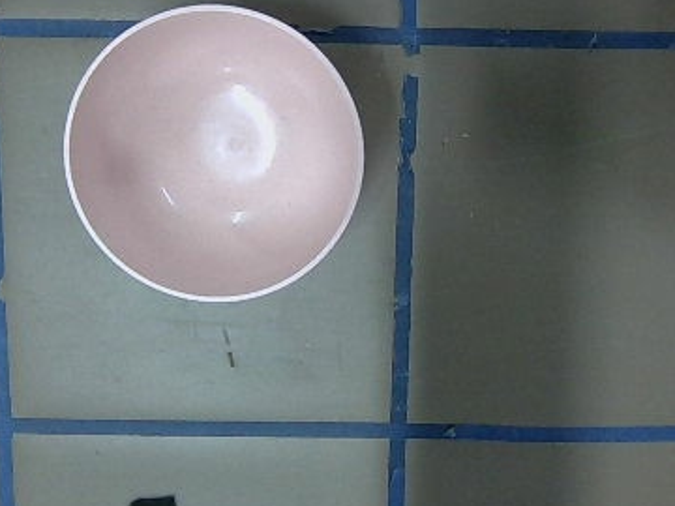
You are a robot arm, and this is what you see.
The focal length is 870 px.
(1) What depth would a depth sensor at the camera report for pixel (x=237, y=452), in meters? Round it.
Solution: Around 0.54 m
(2) What's the range from the camera to pixel (x=126, y=225), in meters? Round it.
Solution: Around 0.47 m
(3) How far is pixel (x=660, y=396) from me, looking through this camera, in meters? Round it.
Solution: Around 0.53 m
(4) How far does the camera sit from pixel (x=398, y=357), in meters? Round it.
Solution: Around 0.53 m
(5) depth from camera for pixel (x=162, y=379)
Answer in meters. Round it.
Solution: Around 0.53 m
(6) For the log: distance between pixel (x=398, y=357) and pixel (x=660, y=396), in meters? Round it.
Solution: Around 0.16 m
(7) Pixel (x=336, y=10) — depth, in meters? Round it.
Solution: Around 0.48 m
